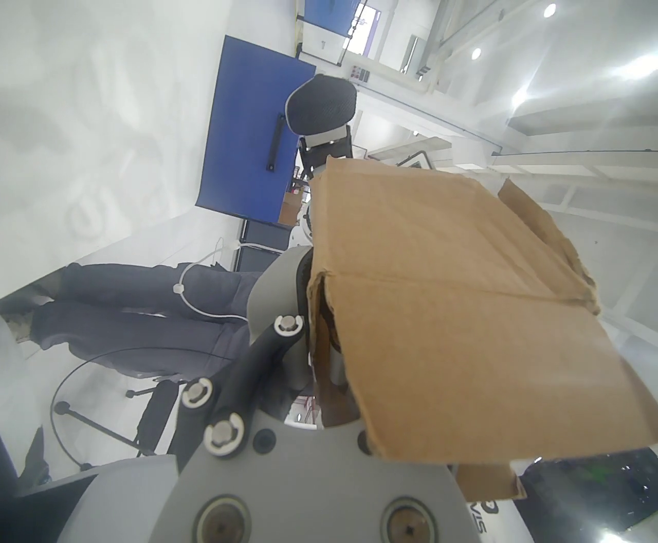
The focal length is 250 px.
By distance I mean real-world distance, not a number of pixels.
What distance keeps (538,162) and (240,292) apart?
655.4 centimetres

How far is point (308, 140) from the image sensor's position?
0.216 m

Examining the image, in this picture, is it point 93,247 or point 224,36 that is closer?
point 93,247

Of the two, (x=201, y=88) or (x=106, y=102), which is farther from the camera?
(x=201, y=88)

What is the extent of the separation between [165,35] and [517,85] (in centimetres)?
657.5

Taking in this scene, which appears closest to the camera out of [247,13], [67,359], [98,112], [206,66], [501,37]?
[98,112]

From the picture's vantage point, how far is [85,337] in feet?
2.461

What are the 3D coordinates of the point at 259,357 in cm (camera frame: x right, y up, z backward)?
(-1.9, -2.7, -7.8)

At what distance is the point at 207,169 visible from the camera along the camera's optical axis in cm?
57.8

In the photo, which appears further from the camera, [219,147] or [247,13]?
[247,13]

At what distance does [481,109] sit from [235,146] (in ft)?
22.651

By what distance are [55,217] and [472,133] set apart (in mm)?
7182

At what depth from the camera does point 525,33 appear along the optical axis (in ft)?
11.958

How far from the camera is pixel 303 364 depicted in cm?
8.9

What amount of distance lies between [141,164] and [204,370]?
0.660 metres

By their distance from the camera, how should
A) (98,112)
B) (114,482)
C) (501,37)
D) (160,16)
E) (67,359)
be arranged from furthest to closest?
(501,37) → (67,359) → (114,482) → (160,16) → (98,112)

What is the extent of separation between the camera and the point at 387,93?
5.112m

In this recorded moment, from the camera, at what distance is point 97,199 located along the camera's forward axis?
261 mm

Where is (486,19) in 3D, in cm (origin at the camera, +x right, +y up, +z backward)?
(295.9, 447.0, -389.7)

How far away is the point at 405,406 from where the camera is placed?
0.202 ft

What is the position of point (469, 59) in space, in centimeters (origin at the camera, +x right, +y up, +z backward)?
(315.3, 445.9, -484.2)

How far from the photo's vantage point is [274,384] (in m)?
0.080

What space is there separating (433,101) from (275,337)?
22.500 ft
